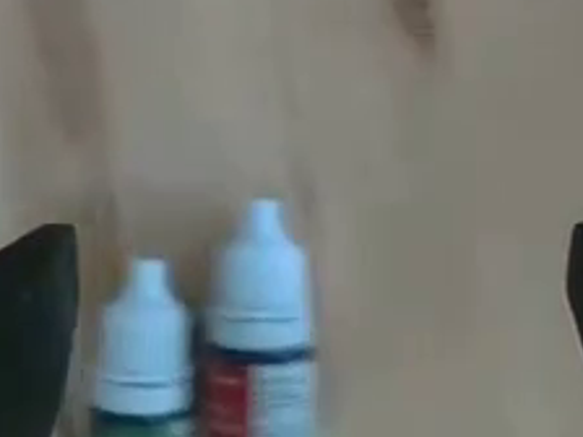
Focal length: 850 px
Q1. To make the centring error on the cap at <144, 368> worse, should the camera be rotated right or left?
A1. right

Q2. If I flick the cap at <144, 368> sideways toward whichever left-or-right border of the image is closest, does it go left or right?
A2. left

